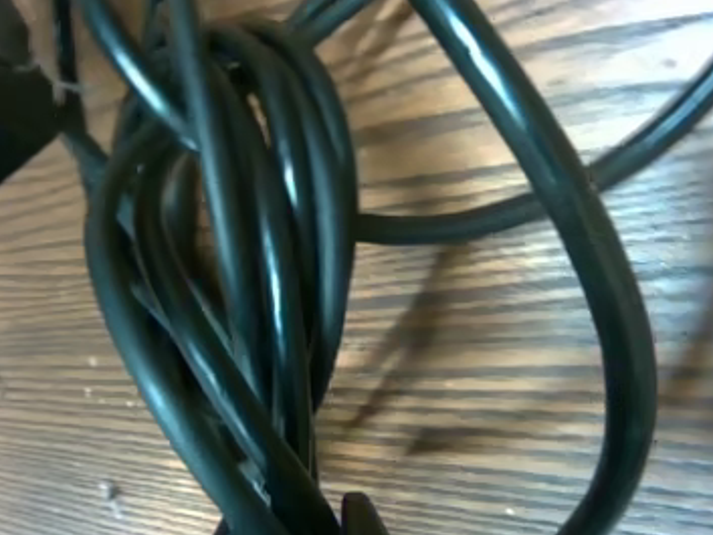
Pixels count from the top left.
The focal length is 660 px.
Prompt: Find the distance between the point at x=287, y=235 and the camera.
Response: Roughly 9.5 cm from the viewpoint.

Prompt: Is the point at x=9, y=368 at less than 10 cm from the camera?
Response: No

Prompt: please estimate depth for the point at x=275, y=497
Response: It's about 8.3 cm away.

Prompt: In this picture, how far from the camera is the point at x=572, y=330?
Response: I'd estimate 11.8 cm.

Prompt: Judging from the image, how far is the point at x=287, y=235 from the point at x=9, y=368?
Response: It comes to 17.2 cm.

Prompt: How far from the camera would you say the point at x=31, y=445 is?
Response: 21.8 cm.

